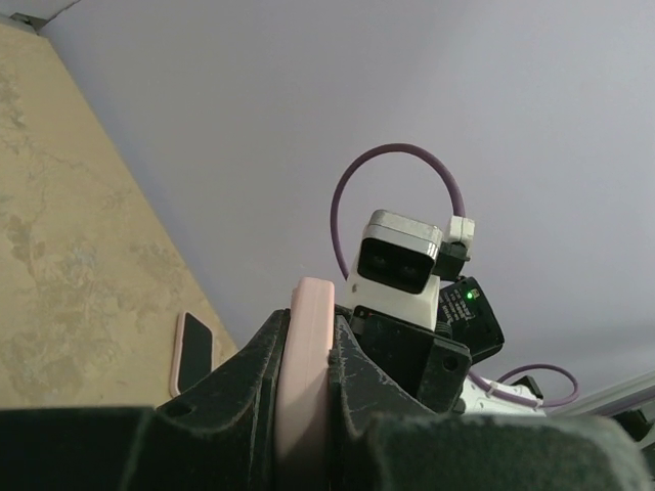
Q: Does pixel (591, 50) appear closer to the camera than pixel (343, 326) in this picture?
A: No.
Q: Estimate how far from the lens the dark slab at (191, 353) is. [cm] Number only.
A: 65.9
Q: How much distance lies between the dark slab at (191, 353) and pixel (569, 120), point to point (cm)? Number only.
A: 69.5
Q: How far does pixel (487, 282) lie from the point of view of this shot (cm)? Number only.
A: 76.2
